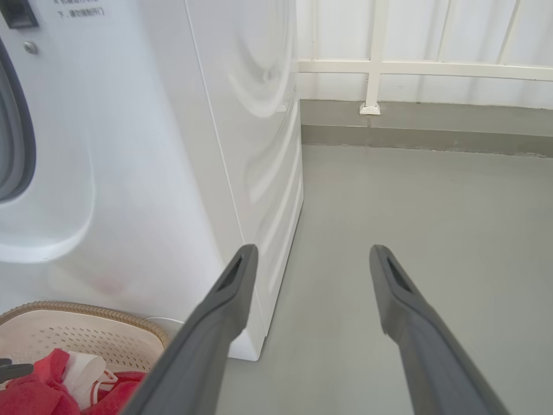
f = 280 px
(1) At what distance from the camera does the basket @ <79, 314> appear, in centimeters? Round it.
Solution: Roughly 40 centimeters.
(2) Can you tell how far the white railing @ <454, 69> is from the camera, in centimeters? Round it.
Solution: Roughly 91 centimeters.
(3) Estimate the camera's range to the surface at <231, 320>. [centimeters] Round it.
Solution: Roughly 8 centimeters.
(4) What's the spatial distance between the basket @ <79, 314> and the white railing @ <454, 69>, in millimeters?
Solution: Roughly 1164 millimeters.
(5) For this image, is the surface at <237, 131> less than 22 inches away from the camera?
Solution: Yes.
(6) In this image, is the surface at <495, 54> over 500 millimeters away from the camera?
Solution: Yes.
